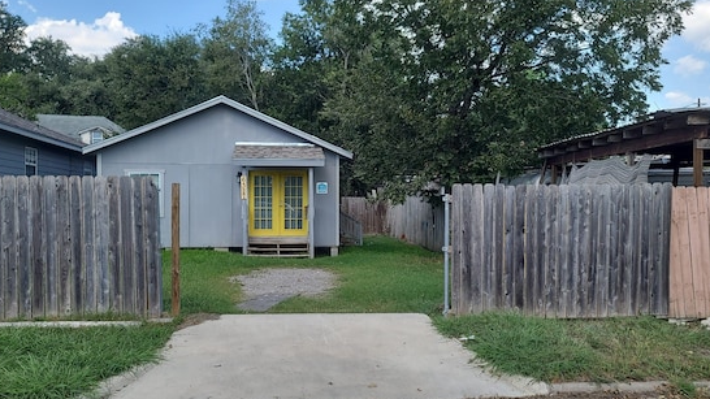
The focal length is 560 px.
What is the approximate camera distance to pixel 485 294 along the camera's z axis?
7.40 m

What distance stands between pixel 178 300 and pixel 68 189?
1.98 m

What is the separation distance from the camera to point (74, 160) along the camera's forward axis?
62.3 feet

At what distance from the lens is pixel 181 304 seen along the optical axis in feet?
27.0

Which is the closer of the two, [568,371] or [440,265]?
[568,371]

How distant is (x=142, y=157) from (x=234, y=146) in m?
2.69

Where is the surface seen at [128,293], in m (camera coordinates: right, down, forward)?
(-2.90, 1.20, 7.09)

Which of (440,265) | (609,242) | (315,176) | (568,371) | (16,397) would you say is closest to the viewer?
(16,397)

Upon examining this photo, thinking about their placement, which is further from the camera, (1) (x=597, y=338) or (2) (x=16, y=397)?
(1) (x=597, y=338)

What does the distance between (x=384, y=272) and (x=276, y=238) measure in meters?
4.95

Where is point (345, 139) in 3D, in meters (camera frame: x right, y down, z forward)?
(-0.46, -2.82, 26.34)

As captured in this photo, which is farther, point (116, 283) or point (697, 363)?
point (116, 283)

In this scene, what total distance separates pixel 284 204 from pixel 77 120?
27099mm

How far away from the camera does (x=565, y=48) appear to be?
15796 mm

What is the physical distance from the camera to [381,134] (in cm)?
1649

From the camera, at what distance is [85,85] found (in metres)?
44.9

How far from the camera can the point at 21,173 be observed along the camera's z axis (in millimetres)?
14938

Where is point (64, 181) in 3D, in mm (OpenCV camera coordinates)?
(-3663, -229, 7018)

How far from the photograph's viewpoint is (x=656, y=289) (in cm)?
743

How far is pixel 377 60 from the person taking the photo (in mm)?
17030

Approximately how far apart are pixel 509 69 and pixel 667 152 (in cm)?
474

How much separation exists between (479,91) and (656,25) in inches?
226

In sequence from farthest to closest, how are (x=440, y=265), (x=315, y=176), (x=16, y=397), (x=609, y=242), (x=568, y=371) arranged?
(x=315, y=176), (x=440, y=265), (x=609, y=242), (x=568, y=371), (x=16, y=397)
